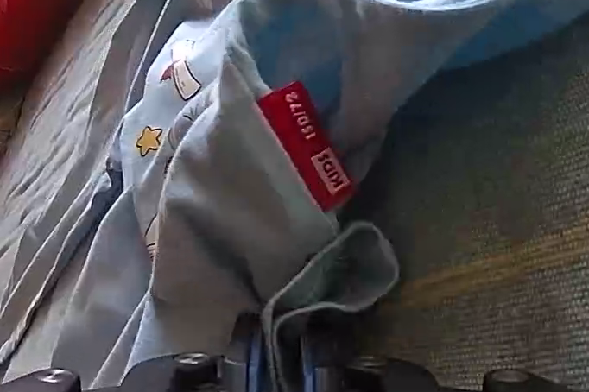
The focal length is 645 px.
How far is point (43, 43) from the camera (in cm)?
104.3
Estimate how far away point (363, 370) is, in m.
0.096
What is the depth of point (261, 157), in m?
0.132
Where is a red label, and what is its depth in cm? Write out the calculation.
Position in the image: (305, 144)
Endpoints: (277, 89), (339, 205)
Size in the image = sqrt((339 - 277)**2 + (205 - 89)**2) = 132 px
Actual size ~ 2.7 cm
Depth = focal length * actual size / size in the image = 645 * 2.7 / 132 = 13.2 cm
